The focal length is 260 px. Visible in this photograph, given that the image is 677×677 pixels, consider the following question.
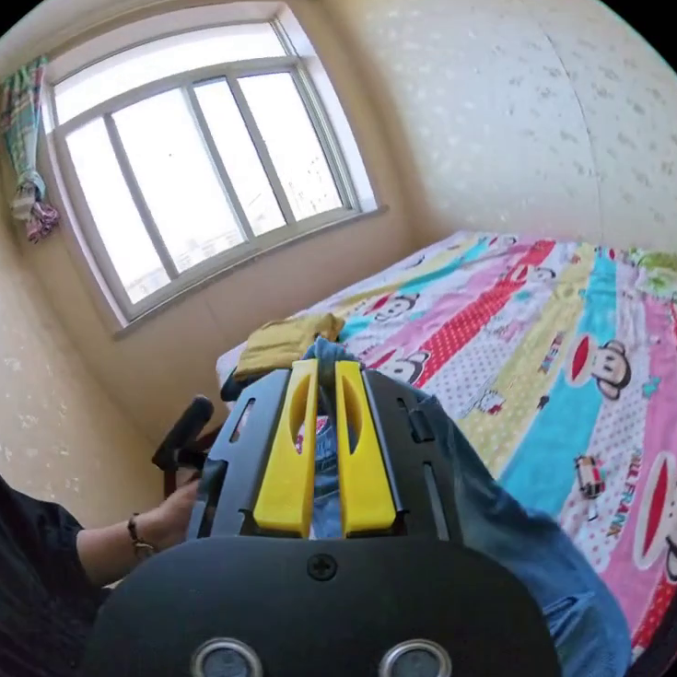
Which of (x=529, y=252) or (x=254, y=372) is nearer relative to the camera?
(x=254, y=372)

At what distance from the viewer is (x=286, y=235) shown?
1699mm

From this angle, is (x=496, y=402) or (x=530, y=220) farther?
(x=530, y=220)

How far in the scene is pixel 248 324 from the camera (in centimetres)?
157.9

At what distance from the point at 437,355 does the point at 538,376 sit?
0.900 ft

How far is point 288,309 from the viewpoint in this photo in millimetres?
1675

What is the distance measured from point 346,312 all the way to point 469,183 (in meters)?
1.330

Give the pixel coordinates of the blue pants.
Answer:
[560, 581]

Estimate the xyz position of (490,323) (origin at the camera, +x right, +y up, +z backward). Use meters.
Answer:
(0.467, 0.055, -0.723)

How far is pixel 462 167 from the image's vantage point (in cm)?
144.4

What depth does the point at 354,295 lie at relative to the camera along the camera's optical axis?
3.977 feet

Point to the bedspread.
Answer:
[615, 361]

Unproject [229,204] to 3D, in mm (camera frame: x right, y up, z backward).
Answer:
(-700, 903, -1512)

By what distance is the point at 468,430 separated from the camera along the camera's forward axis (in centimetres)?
45.1

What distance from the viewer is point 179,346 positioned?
4.619 ft

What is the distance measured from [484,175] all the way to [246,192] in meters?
1.561

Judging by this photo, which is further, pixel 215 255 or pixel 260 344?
pixel 215 255

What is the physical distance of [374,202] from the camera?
1836 millimetres

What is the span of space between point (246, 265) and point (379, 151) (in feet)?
4.498

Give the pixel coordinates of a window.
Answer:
[183, 168]
